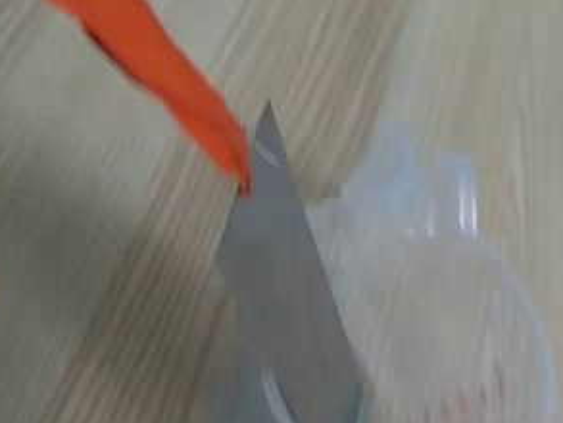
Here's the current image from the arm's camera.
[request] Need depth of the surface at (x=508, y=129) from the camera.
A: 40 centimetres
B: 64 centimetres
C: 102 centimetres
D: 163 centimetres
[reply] A
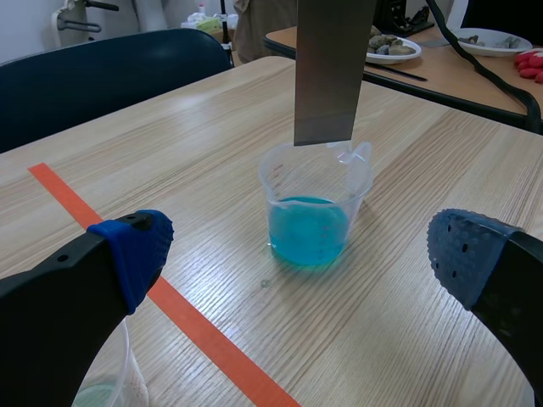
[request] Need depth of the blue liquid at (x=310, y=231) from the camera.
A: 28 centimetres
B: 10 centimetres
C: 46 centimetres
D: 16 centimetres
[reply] A
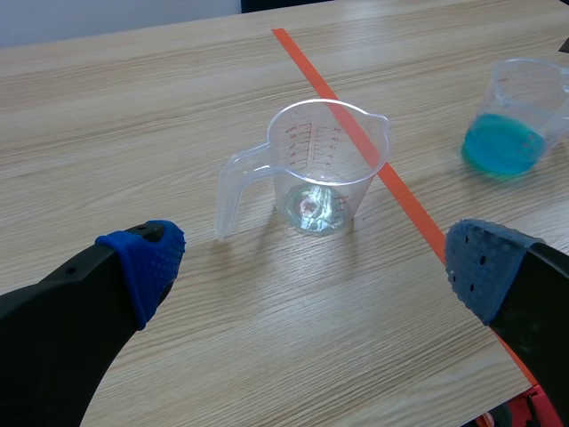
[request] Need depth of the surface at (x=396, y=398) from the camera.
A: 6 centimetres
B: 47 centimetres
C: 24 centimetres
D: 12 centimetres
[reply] C
